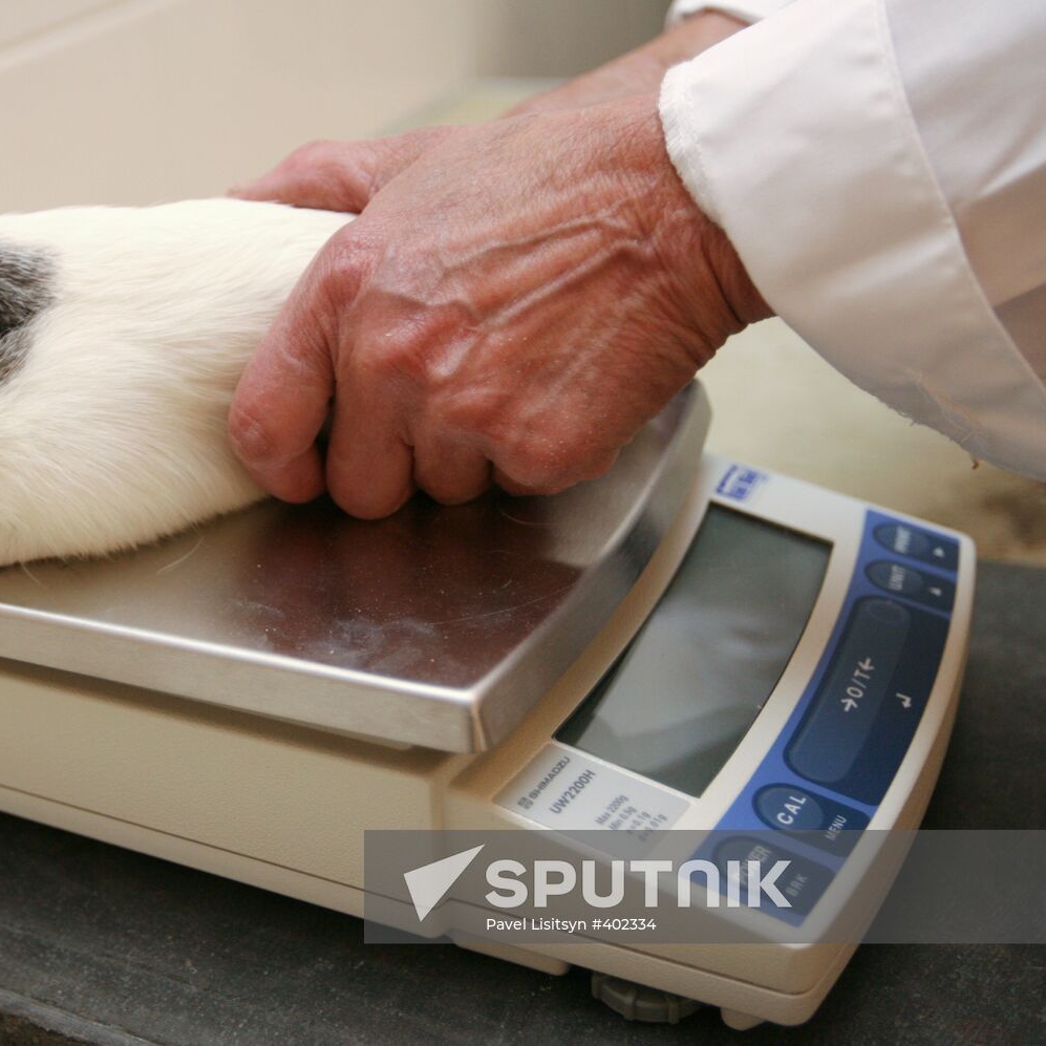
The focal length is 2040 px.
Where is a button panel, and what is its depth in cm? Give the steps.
Position in the image: (850, 712)
Endpoints: (762, 910), (932, 531)
Size in the image = √((932 − 762)² + (910 − 531)²) = 415 px
Actual size ≈ 10.0 cm
Distance = focal length × actual size / size in the image = 2040 × 10.0 / 415 = 49.2 cm
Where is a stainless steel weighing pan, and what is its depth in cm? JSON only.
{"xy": [331, 601], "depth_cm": 49.1}
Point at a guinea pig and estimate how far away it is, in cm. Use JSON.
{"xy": [46, 381], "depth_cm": 50.4}
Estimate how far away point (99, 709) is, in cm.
48.9
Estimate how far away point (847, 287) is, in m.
0.466
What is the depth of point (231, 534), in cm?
53.0
